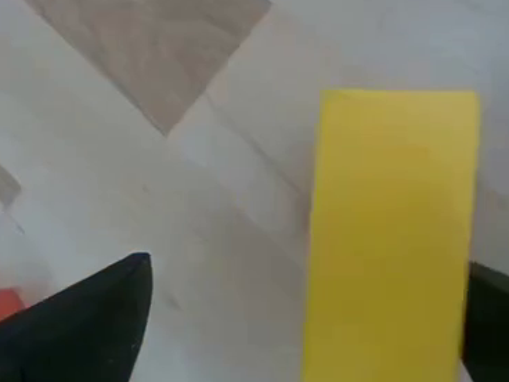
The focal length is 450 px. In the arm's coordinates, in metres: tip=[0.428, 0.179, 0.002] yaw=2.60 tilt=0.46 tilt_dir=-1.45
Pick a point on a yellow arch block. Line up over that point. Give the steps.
Yellow arch block: pixel (392, 242)
Where the gripper would land: (307, 268)
Error right in the image ≈ 0.021 m
Error up in the image ≈ 0.010 m
Image right, in the arm's axes = (cos(yaw), sin(yaw)) = (cos(2.60), sin(2.60)) = (-0.857, 0.516)
Image up, in the arm's axes = (-sin(yaw), cos(yaw)) = (-0.516, -0.857)
Move = error right · image right + error up · image up = 0.021 · (-0.857, 0.516) + 0.010 · (-0.516, -0.857) = (-0.023, 0.002) m
Target = tip + move = (0.428, 0.179) + (-0.023, 0.002) = (0.405, 0.181) m
Length of the move = √((-0.023)² + 0.002²) = 0.023 m
Lined up to begin with (within 0.02 m)? 0.023 ≥ 0.02, so no
